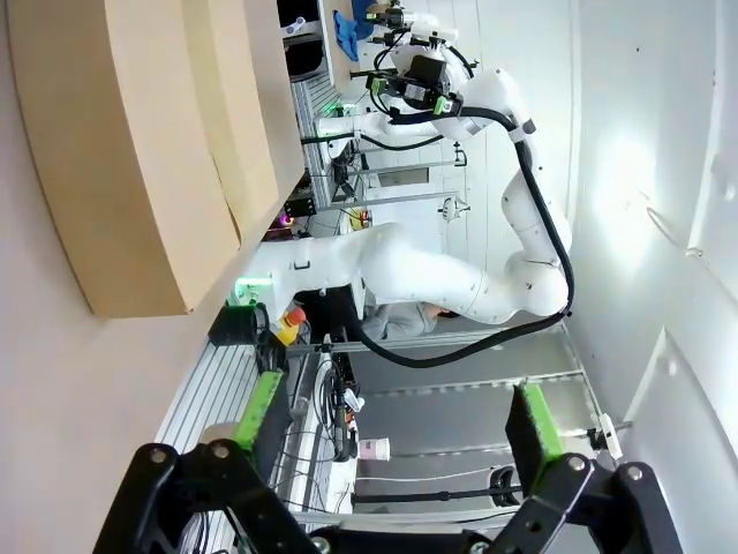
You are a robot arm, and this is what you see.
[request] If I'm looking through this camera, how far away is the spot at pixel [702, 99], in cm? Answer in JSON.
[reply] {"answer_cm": 164.4}
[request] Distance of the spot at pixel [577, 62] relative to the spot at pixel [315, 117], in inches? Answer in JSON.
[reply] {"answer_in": 98.7}
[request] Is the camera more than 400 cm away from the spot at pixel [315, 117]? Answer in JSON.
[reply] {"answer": false}
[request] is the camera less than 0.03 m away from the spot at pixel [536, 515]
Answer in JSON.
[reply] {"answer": false}
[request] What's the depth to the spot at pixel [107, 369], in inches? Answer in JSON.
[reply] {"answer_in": 12.2}
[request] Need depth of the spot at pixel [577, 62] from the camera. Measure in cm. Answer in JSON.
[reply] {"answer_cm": 287.2}
